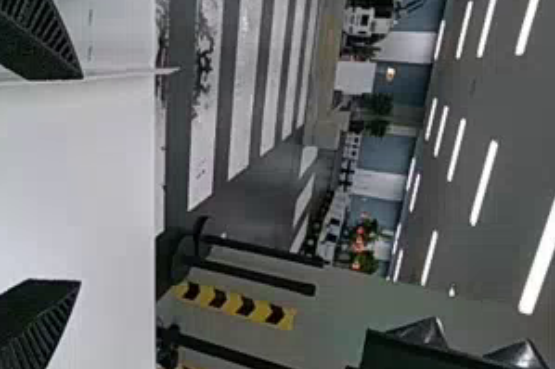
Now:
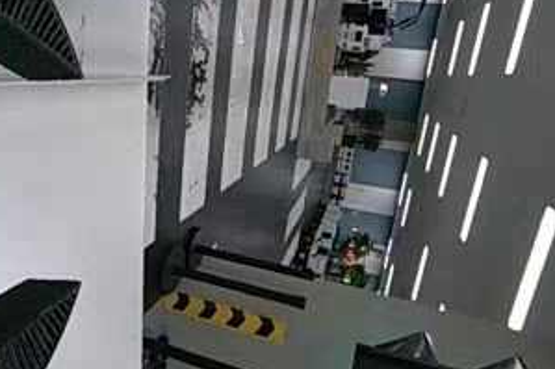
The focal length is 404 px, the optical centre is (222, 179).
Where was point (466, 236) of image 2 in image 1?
[476, 220]
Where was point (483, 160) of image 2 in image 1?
[493, 143]
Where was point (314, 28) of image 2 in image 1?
[319, 12]
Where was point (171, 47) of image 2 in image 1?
[176, 37]
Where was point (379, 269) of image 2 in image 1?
[388, 255]
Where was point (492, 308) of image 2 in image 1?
[502, 292]
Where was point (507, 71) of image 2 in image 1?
[517, 52]
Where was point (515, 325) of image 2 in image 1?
[525, 309]
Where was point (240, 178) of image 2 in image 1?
[247, 167]
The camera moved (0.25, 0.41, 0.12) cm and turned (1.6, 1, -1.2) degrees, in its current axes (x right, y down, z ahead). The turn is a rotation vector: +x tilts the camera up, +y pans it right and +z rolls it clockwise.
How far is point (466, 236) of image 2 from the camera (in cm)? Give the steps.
In image 1: (476, 220)
Lens distortion: small
Corrected for the turn = (476, 220) rotated by (-1.6, -1, 1.2) degrees = (466, 236)
Shift in x = 466 - 466 = 0 px, too small to triangulate
Depth by eye ~ 571.7 cm
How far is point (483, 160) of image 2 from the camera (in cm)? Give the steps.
In image 1: (493, 143)
Lens distortion: small
Corrected for the turn = (493, 143) rotated by (-1.6, -1, 1.2) degrees = (483, 160)
Shift in x = 483 - 483 = 0 px, too small to triangulate
Depth by eye ~ 560.1 cm
